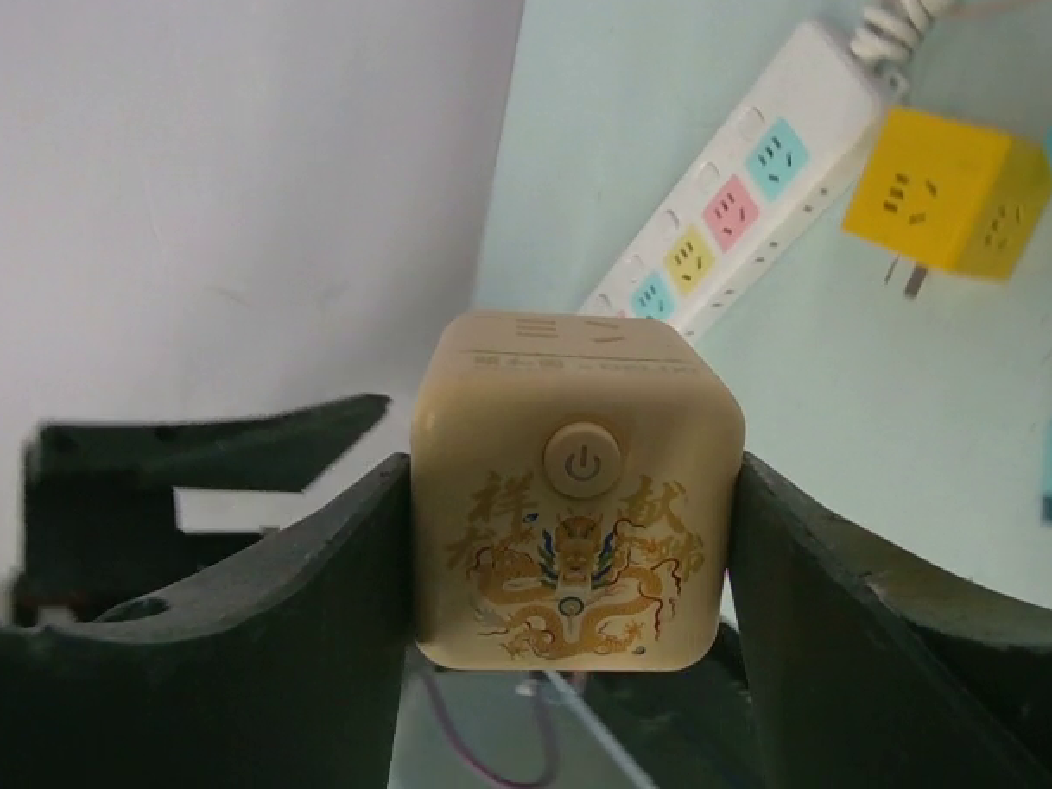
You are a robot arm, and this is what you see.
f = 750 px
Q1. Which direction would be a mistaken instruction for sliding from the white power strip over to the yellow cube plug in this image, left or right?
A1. left

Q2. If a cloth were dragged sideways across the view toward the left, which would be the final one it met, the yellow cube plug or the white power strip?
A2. the white power strip

